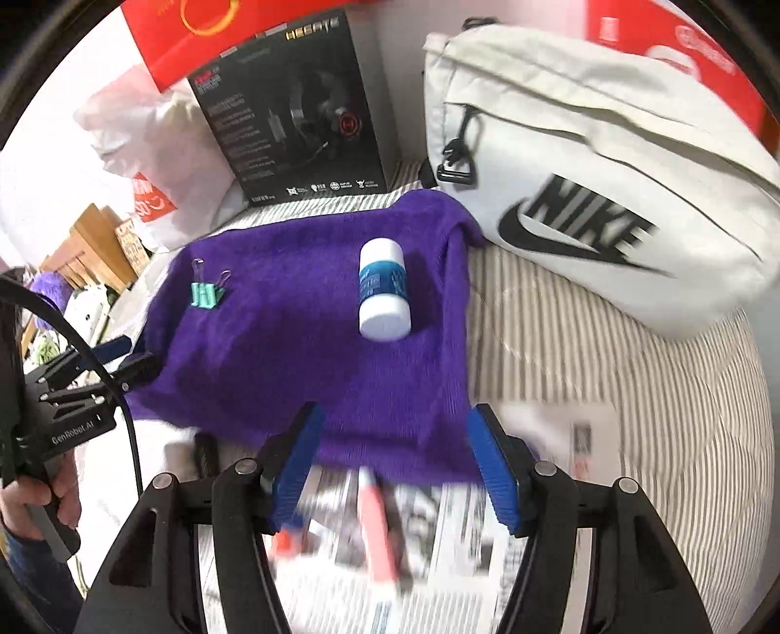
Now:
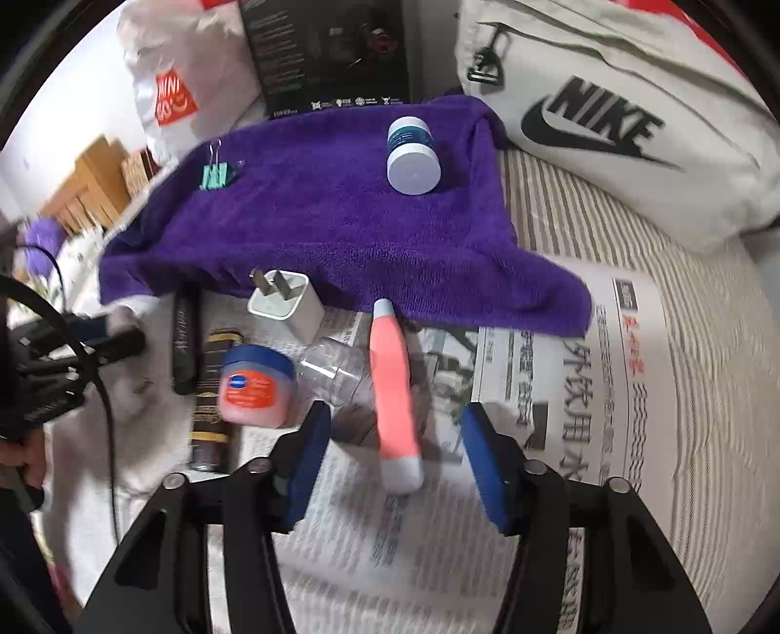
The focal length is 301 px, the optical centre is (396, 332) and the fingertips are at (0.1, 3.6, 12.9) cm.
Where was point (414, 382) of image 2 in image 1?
[392, 529]
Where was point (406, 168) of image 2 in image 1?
[377, 321]
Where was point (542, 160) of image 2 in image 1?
[523, 259]
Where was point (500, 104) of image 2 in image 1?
[475, 204]
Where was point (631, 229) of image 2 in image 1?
[609, 337]
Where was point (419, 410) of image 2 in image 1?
[396, 549]
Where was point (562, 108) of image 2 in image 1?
[541, 212]
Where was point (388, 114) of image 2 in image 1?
[360, 224]
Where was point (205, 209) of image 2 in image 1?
[202, 336]
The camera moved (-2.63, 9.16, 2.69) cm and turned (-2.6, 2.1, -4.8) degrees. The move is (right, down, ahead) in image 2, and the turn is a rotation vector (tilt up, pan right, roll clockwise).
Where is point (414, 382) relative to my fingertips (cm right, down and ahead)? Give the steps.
Same point in image 1: (392, 529)
Lens distortion: too large to triangulate
Depth ≈ 13.5 cm
Right of the camera = (x - centre x) · depth / focal length = (414 - 396) · 13.5 / 301 = 0.8 cm
Down from the camera = (y - centre y) · depth / focal length = (382 - 332) · 13.5 / 301 = 2.2 cm
From the fingertips = (right, down, depth) - fingertips = (0.8, 2.2, 13.5) - (0.1, 3.6, 12.9) = (0.7, -1.4, 0.6) cm
Between the fingers? maybe
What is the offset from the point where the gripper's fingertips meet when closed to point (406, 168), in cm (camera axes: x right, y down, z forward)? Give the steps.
Same point in image 1: (377, 321)
Lens distortion: too large to triangulate
Depth ≈ 17.6 cm
Right of the camera ≈ 0.7 cm
Down from the camera ≈ -10.8 cm
From the fingertips = (right, down, depth) - fingertips = (0.7, -10.8, 17.6) - (0.1, 3.6, 12.9) = (0.6, -14.4, 4.7) cm
Between the fingers? no
